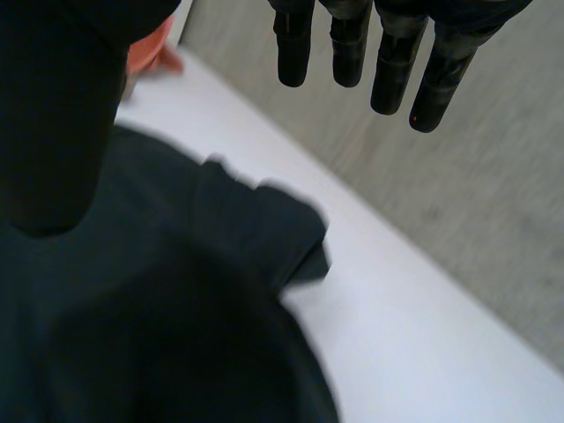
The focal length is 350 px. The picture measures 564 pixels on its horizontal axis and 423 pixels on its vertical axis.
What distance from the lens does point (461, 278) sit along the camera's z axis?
0.630 m

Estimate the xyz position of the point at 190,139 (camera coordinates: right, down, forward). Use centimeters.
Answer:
(-13.7, -10.7, 54.1)

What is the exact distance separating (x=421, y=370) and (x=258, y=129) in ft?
1.735

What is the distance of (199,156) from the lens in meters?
0.511

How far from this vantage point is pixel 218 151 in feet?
1.816

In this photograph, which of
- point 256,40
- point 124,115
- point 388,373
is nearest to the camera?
point 388,373

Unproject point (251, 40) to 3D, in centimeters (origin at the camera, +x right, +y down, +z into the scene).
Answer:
(-6.4, -39.4, 81.3)

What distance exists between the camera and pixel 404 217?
67.2cm

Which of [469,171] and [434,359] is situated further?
[469,171]

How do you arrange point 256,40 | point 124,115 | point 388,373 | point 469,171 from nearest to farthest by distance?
point 388,373 → point 124,115 → point 469,171 → point 256,40

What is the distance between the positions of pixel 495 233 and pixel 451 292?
124 millimetres

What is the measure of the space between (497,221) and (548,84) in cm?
22.2

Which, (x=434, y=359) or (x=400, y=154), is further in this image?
(x=400, y=154)

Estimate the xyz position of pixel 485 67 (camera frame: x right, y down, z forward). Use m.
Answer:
(0.335, -0.229, 0.558)

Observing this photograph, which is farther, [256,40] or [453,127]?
[256,40]

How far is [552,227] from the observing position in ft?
1.773

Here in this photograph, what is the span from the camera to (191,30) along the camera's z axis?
0.918 meters

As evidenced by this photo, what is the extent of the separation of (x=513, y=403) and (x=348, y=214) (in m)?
0.349

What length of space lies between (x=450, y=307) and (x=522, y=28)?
0.443 m

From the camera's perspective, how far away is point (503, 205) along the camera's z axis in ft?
1.882

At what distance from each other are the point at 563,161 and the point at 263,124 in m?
0.543

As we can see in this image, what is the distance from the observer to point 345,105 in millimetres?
705

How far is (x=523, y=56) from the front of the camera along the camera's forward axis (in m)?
0.527
